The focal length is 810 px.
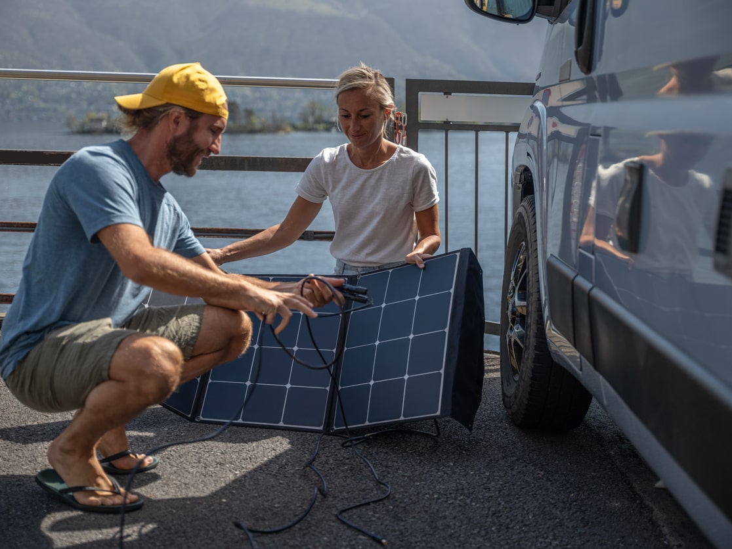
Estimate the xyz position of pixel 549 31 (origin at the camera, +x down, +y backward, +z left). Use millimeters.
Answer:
(-1017, -3409, -770)

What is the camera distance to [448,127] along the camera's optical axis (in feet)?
16.6

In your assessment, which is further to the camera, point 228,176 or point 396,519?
point 228,176

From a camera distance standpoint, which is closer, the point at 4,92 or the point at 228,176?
the point at 4,92

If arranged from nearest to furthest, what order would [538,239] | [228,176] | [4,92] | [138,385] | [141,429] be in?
[138,385], [538,239], [141,429], [4,92], [228,176]

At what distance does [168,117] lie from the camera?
9.25 feet

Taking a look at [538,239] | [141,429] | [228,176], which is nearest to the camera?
[538,239]

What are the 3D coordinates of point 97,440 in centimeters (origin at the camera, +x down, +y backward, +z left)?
(55, -269, 90)

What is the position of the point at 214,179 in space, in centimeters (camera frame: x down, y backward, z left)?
(-461, -3919, 738)

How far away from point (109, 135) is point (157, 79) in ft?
5.40

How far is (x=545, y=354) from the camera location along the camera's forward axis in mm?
3308

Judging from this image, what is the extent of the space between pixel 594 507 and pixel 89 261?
196cm

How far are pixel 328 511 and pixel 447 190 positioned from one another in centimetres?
295

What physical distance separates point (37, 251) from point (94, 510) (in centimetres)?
89

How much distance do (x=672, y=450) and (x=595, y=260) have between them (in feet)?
2.30

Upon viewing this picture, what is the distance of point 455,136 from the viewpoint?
5296 millimetres

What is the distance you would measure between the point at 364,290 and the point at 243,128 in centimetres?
584

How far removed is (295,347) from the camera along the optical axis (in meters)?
3.80

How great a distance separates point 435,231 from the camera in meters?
3.89

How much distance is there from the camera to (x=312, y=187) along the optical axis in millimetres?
4100

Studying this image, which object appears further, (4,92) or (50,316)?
(4,92)

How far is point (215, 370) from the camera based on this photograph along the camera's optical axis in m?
3.79

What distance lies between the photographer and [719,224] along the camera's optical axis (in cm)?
144
